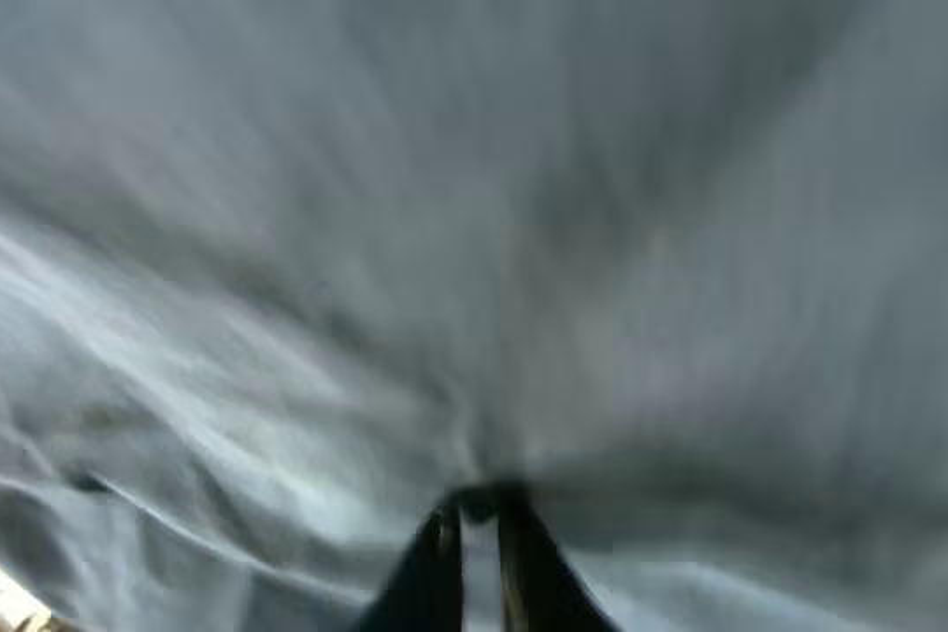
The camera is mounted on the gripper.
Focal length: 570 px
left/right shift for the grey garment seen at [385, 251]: Left 1.6cm.
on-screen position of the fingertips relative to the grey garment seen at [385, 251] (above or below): Below.
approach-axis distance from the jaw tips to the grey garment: 0.8cm.
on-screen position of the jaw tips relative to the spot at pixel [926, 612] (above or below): Above.
